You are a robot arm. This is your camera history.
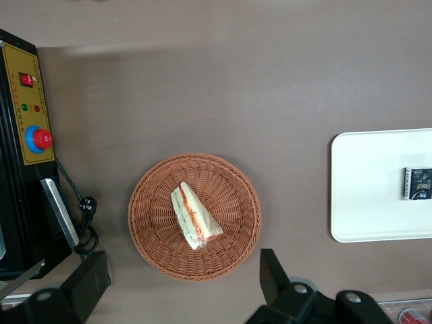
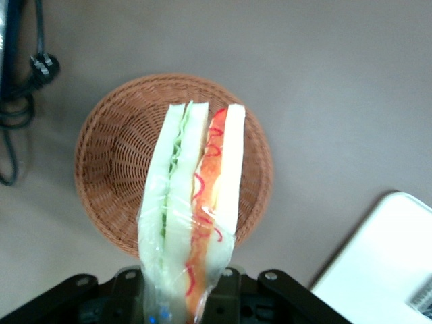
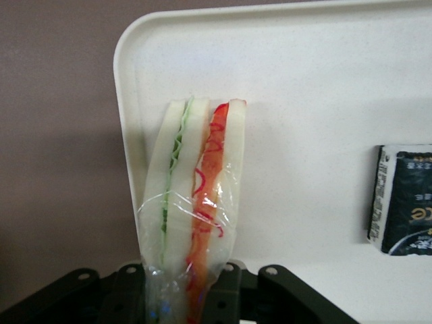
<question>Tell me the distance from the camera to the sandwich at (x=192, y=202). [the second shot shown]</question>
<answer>approximately 11.6 cm</answer>
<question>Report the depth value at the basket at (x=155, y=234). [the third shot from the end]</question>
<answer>approximately 62.1 cm</answer>
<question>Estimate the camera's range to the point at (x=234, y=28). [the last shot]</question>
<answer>approximately 17.3 cm</answer>
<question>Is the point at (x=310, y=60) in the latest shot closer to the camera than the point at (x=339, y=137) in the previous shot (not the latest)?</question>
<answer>yep</answer>
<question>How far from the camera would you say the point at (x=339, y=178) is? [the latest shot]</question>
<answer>approximately 19.5 cm</answer>
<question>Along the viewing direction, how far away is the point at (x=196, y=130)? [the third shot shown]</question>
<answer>approximately 14.1 cm</answer>
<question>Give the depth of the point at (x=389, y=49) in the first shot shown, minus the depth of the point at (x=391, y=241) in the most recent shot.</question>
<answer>40.5 cm</answer>
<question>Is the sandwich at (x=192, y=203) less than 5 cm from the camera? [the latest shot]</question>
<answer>nope</answer>
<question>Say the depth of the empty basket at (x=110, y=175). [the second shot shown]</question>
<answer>approximately 43.3 cm</answer>
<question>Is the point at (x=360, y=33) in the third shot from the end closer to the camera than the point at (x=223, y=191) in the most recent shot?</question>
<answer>nope</answer>
